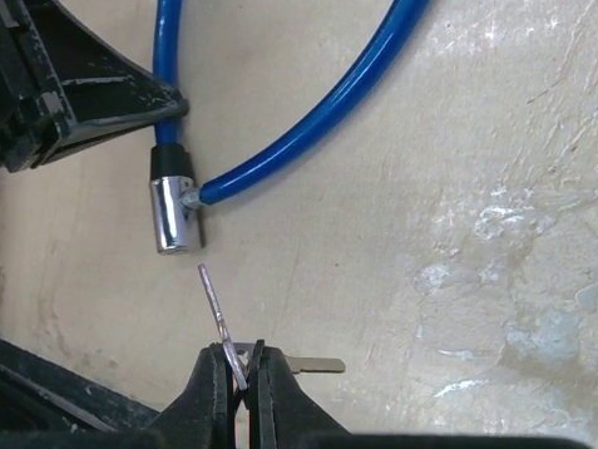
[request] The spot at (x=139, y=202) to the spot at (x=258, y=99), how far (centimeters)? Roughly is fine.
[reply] The actual distance between the spot at (x=139, y=202) and the spot at (x=258, y=99) is close to 11 cm.
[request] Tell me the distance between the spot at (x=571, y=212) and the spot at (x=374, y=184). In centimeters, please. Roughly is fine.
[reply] The spot at (x=374, y=184) lies at a distance from the spot at (x=571, y=212) of about 8 cm.
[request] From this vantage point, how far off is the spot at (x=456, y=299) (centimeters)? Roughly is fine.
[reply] The range from the camera to the spot at (x=456, y=299) is 21 cm.
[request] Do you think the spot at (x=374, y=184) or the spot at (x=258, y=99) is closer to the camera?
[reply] The nearer to the camera, of the spot at (x=374, y=184) and the spot at (x=258, y=99), is the spot at (x=374, y=184).
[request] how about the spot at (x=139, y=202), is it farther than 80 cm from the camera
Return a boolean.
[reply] false
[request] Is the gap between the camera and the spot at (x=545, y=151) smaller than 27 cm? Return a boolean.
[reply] true
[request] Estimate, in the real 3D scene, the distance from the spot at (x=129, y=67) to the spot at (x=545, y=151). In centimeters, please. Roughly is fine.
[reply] Taking depth into account, the spot at (x=129, y=67) and the spot at (x=545, y=151) are 21 cm apart.
